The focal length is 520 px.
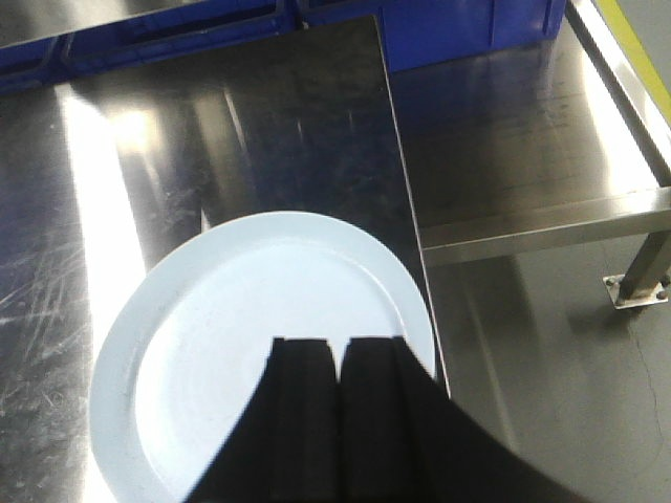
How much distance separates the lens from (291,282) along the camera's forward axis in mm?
316

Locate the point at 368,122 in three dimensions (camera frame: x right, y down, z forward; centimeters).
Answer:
(2.4, -8.3, 38.9)

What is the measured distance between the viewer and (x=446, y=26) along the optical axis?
1006 mm

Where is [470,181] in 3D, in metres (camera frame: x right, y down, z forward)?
(0.225, -0.087, 0.879)

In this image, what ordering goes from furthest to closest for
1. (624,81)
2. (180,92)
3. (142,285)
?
(624,81), (180,92), (142,285)

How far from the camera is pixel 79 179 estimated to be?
0.414 m

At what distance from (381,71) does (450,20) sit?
0.657m

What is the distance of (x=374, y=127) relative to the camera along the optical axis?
0.384m

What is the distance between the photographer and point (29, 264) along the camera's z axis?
1.210ft

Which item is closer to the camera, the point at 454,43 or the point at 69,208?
the point at 69,208

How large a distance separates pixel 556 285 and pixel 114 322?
1.035m

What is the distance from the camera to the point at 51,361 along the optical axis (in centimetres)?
31.8

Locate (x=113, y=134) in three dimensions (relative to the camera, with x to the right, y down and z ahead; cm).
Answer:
(-18.7, -8.3, 44.1)

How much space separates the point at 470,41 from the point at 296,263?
0.872 m

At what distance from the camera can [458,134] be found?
0.953 metres

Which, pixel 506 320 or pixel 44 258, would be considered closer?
pixel 44 258

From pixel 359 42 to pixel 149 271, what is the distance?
10.44 inches

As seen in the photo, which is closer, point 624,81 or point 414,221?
point 414,221

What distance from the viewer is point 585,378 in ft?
3.318

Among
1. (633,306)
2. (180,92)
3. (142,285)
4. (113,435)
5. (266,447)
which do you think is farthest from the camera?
(633,306)

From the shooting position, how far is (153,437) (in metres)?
0.276

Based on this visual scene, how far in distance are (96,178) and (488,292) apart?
939 millimetres

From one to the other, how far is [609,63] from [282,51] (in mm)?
742
